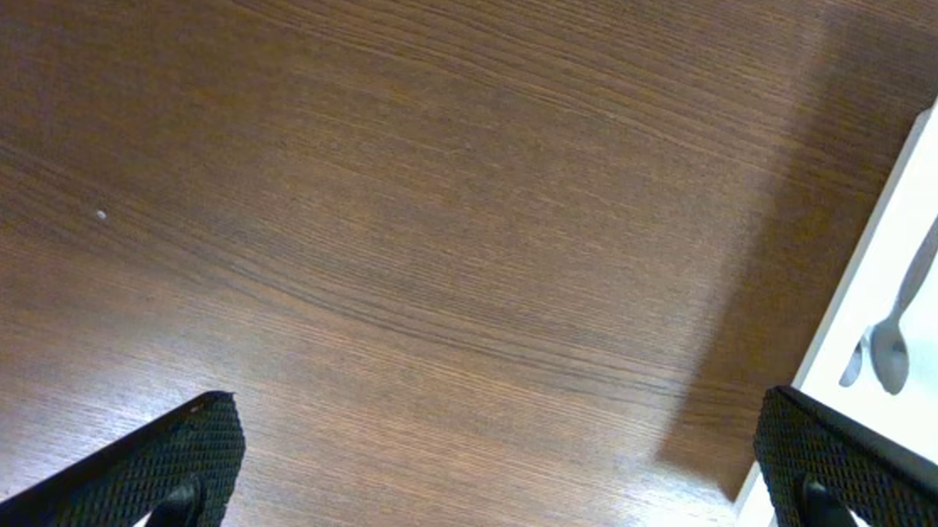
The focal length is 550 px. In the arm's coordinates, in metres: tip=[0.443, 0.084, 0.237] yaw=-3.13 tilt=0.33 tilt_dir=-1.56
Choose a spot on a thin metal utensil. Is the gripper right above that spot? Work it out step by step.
Thin metal utensil: pixel (884, 339)
Spot straight below the gripper: (502, 232)
Gap right in the picture ≈ 0.242 m
Gap up in the picture ≈ -0.065 m
Picture right, in the arm's axes = (cos(yaw), sin(yaw)) = (cos(-3.13), sin(-3.13)) = (-1.000, -0.012)
Picture up, in the arm's axes = (-sin(yaw), cos(yaw)) = (0.012, -1.000)
Move = gap right × picture right + gap up × picture up = 0.242 × (-1.000, -0.012) + (-0.065) × (0.012, -1.000) = (-0.243, 0.062) m
Target = tip + move = (0.443, 0.084) + (-0.243, 0.062) = (0.200, 0.146) m
Distance to move = √((-0.243)² + 0.062²) = 0.251 m
Lined up (within 0.02 m)? 0.251 ≥ 0.02, so no
